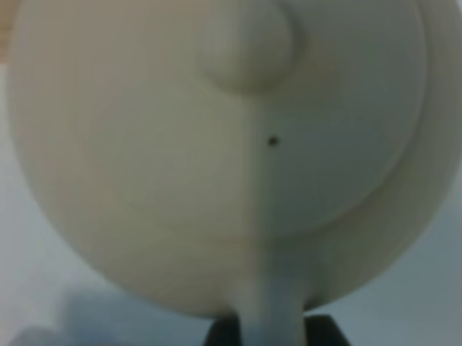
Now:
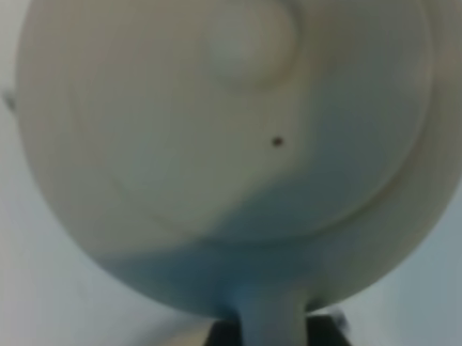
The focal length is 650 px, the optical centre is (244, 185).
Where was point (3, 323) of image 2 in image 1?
out of view
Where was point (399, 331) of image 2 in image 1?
out of view
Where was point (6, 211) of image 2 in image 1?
out of view
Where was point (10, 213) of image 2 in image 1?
out of view
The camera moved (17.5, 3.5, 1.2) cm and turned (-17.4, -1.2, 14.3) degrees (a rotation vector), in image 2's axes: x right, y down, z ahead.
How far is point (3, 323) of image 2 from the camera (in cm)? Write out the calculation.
Same point in image 1: out of view, so can't triangulate
Estimated depth ≈ 23.5 cm
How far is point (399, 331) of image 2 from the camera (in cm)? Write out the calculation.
Same point in image 1: out of view, so can't triangulate
Estimated depth ≈ 26.7 cm
